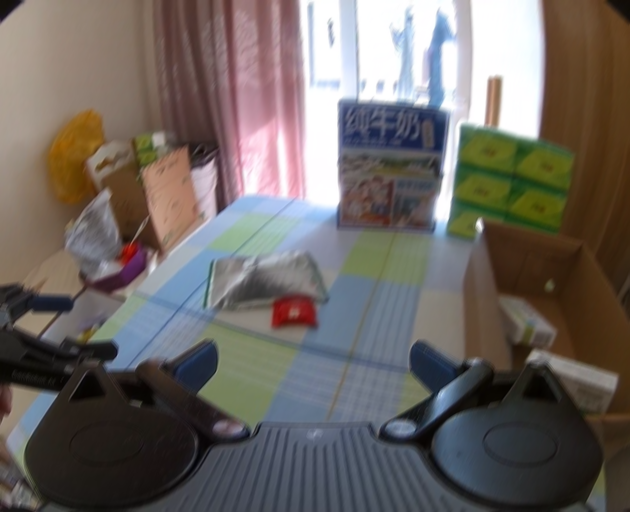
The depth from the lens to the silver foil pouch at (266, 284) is 18 inches.
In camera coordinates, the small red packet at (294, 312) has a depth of 16 inches.
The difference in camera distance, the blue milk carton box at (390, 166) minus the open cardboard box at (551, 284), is 6 inches.
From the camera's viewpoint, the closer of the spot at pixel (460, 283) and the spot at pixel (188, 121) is the spot at pixel (460, 283).
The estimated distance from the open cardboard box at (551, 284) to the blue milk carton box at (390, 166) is 15 inches.
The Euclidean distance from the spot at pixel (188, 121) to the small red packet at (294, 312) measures 70 inches.
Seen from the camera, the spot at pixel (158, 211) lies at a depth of 45 inches.
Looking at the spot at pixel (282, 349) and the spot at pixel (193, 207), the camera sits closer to the spot at pixel (282, 349).
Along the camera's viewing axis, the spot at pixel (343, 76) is 54 inches out.
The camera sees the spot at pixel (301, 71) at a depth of 48 inches.
